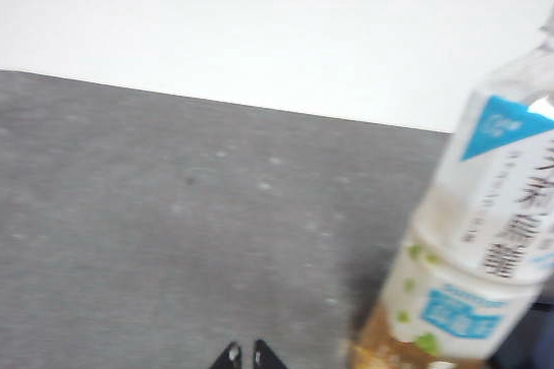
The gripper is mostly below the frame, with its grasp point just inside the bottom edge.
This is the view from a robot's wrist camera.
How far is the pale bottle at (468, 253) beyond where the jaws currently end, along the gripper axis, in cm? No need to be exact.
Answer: 8 centimeters.
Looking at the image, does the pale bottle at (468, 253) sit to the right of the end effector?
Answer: Yes.
